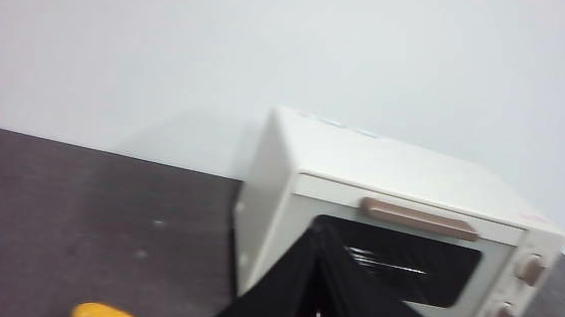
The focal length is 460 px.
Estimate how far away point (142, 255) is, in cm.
56.8
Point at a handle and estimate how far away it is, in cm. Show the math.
Location: (384, 210)
Endpoints: (360, 204), (478, 235)
Span in pixels = sqrt((478 - 360)^2 + (235 - 204)^2) = 122 px
Actual span ≈ 13.1 cm
Distance from the camera = focal length * actual span / span in pixels = 460 * 13.1 / 122 = 49.4 cm
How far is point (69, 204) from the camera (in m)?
0.607
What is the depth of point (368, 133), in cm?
65.9
